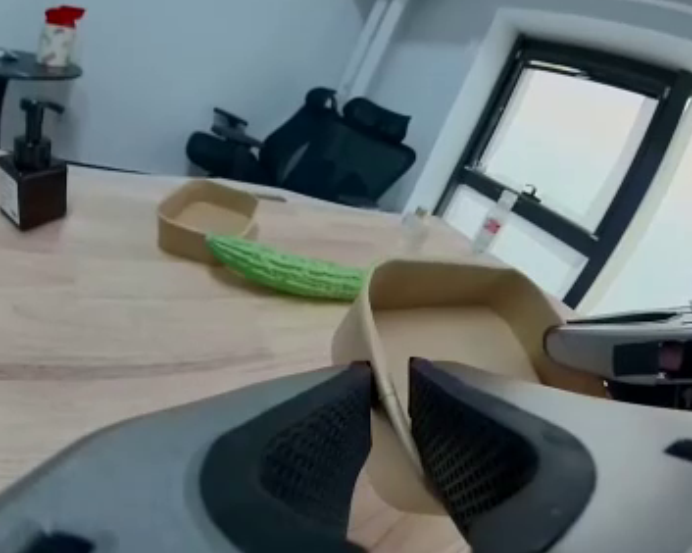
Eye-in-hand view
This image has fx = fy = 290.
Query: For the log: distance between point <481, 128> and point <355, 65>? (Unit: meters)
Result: 0.88
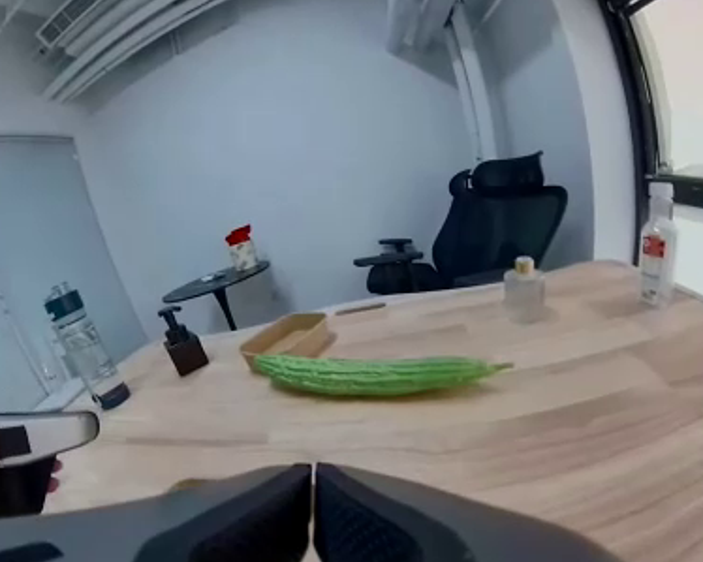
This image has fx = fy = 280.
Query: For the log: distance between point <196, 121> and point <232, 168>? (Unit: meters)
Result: 0.52
